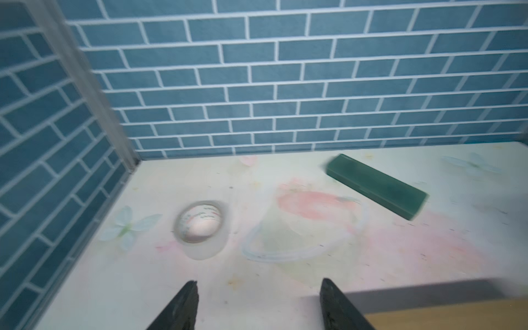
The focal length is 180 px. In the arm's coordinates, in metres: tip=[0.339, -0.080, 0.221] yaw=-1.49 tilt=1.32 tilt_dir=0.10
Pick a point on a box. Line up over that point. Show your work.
Box: at (457, 317)
Going straight down, the gripper lands: below the image
Offset right in the image ~ 0.227 m
Offset up in the image ~ 0.025 m
Image right, in the arm's axes = (cos(yaw), sin(yaw)) = (cos(-1.49), sin(-1.49)) = (0.081, -0.997)
Image up, in the arm's axes = (-sin(yaw), cos(yaw)) = (0.997, 0.081)
Move = offset right * image right + offset up * image up = 0.227 * (0.081, -0.997) + 0.025 * (0.997, 0.081) = (0.043, -0.224) m
Target = tip + move = (0.339, -0.080) + (0.043, -0.224) = (0.382, -0.304) m
Length of the move = sqrt(0.043**2 + (-0.224)**2) = 0.228 m
Lined up before the move (within 0.02 m)? 0.228 >= 0.02, so no
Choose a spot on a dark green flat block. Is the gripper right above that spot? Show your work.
Dark green flat block: at (377, 186)
Going straight down, the gripper lands: below the image
Offset right in the image ~ 0.263 m
Offset up in the image ~ 0.263 m
Image right, in the arm's axes = (cos(yaw), sin(yaw)) = (cos(-1.49), sin(-1.49)) = (0.081, -0.997)
Image up, in the arm's axes = (-sin(yaw), cos(yaw)) = (0.997, 0.081)
Move = offset right * image right + offset up * image up = 0.263 * (0.081, -0.997) + 0.263 * (0.997, 0.081) = (0.284, -0.241) m
Target = tip + move = (0.339, -0.080) + (0.284, -0.241) = (0.623, -0.321) m
Length of the move = sqrt(0.284**2 + (-0.241)**2) = 0.372 m
Lined up (within 0.02 m)? 0.372 >= 0.02, so no
